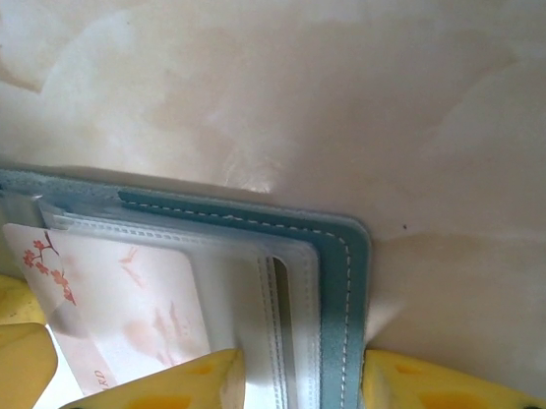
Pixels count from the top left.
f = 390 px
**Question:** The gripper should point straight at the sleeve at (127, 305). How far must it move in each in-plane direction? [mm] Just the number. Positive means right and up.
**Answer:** (-48, +7)

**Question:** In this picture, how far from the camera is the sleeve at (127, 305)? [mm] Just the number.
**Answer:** 103

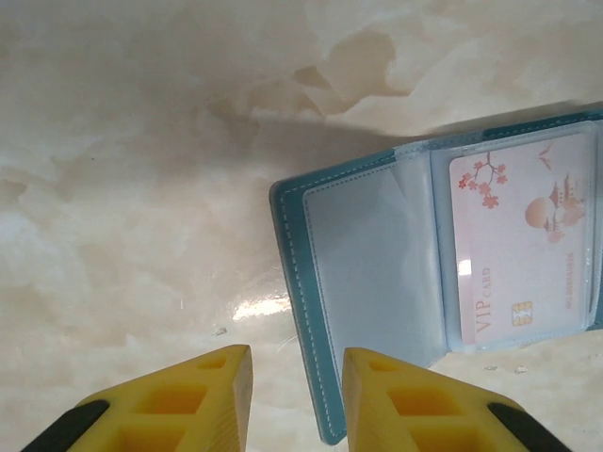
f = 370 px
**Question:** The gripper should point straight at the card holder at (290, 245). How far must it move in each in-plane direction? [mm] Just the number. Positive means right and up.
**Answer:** (-3, +13)

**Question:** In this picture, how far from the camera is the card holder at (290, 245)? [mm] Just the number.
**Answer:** 123

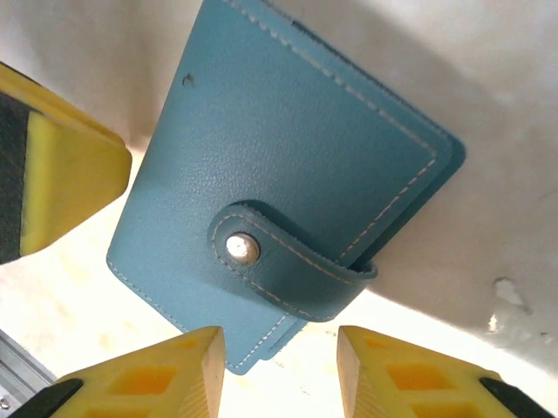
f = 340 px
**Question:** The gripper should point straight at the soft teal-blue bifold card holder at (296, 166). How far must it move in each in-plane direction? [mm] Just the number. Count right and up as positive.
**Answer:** (+4, +46)

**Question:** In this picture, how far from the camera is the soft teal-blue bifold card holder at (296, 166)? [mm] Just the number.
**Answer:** 85

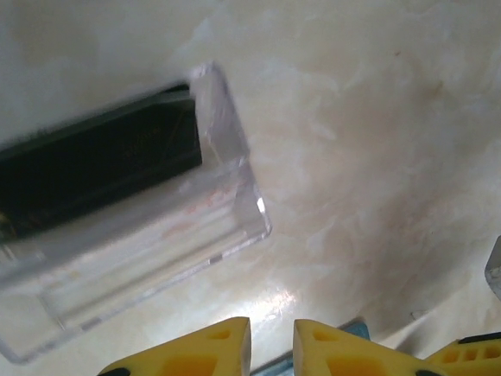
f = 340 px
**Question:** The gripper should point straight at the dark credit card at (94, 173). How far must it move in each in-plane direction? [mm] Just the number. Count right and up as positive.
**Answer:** (-61, +33)

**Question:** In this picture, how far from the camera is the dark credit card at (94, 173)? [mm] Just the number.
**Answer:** 116

